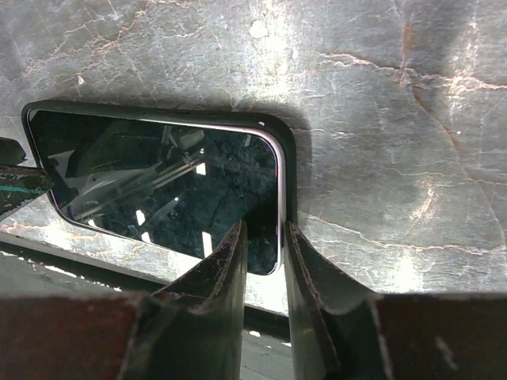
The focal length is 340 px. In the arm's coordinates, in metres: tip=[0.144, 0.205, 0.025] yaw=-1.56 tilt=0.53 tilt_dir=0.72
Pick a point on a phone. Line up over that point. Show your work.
Phone: at (163, 173)
Where the gripper would land: (267, 228)
Offset right in the image ≈ -0.053 m
Offset up in the image ≈ 0.019 m
Image right, in the arm's axes = (cos(yaw), sin(yaw)) = (cos(-1.56), sin(-1.56)) = (0.011, -1.000)
Image up, in the arm's axes = (-sin(yaw), cos(yaw)) = (1.000, 0.011)
Move = offset right × image right + offset up × image up = -0.053 × (0.011, -1.000) + 0.019 × (1.000, 0.011) = (0.018, 0.053) m
Target = tip + move = (0.144, 0.205) + (0.018, 0.053) = (0.162, 0.258) m
Distance to move = √(0.018² + 0.053²) = 0.056 m
Lined up to begin with (within 0.02 m)? 0.056 ≥ 0.02, so no
